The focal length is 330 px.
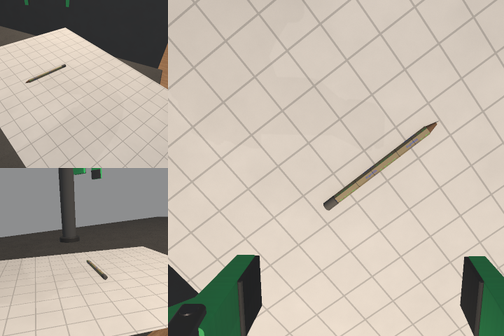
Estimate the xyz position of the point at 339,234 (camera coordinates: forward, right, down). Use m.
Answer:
(0.354, 0.005, 0.071)

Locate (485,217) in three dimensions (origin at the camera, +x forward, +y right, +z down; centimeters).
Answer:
(33.4, 15.9, 5.3)

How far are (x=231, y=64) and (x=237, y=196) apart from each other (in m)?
0.128

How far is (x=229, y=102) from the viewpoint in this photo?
1.087 ft

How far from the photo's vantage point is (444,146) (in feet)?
1.052

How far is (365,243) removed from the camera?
1.159ft

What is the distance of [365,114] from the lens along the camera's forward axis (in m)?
0.321

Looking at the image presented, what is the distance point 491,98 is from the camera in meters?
0.305

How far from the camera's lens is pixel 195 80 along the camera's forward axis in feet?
1.081

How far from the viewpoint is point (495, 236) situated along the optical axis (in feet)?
1.109

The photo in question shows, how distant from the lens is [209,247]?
0.370 meters

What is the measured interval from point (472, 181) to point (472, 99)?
0.083m

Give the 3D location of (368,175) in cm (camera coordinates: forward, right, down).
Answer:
(32.6, 3.3, 0.8)

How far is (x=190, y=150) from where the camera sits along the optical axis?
13.63 inches
